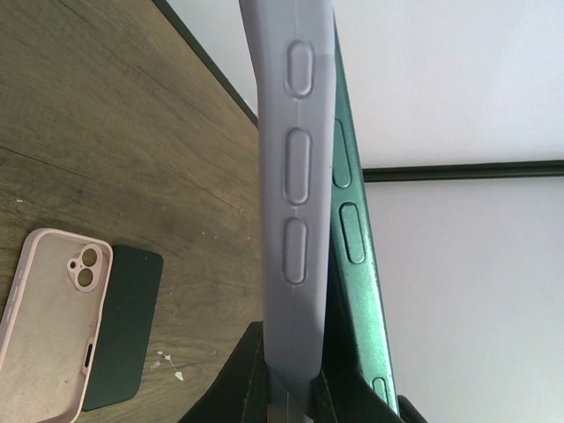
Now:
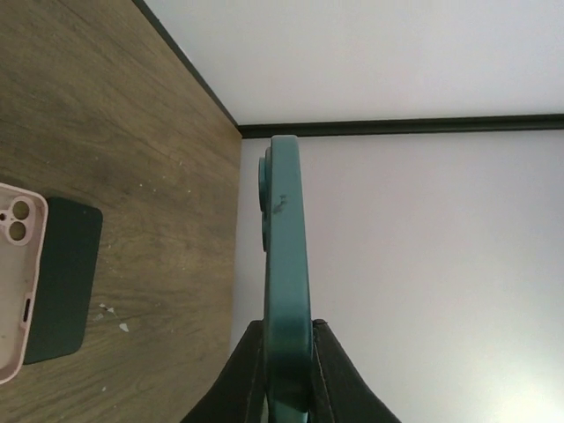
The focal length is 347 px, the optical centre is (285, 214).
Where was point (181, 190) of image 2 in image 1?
[241, 237]
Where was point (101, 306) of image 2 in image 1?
[159, 353]
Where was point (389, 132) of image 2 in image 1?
[457, 177]
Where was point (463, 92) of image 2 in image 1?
[542, 134]
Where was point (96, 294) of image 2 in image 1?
[155, 341]
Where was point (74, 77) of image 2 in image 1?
[150, 135]
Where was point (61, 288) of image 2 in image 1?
[123, 335]
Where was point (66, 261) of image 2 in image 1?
[130, 308]
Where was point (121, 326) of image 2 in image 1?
[176, 374]
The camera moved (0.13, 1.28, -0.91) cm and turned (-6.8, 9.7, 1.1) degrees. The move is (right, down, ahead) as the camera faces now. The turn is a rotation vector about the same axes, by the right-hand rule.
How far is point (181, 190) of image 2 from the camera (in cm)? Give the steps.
Same point in image 1: (241, 237)
Lens distortion: small
Without the rotation = (241, 237) rotated by (6.8, -9.7, -1.1) degrees = (179, 197)
Parallax in y = 197 - 190 = 7 px, too small to triangulate
Estimated depth ~ 57.1 cm
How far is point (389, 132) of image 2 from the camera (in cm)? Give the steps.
Same point in image 1: (457, 177)
Lens distortion: small
Without the rotation = (457, 177) rotated by (6.8, -9.7, -1.1) degrees = (390, 136)
Parallax in y = 136 - 132 = 4 px, too small to triangulate
Estimated depth ~ 87.3 cm
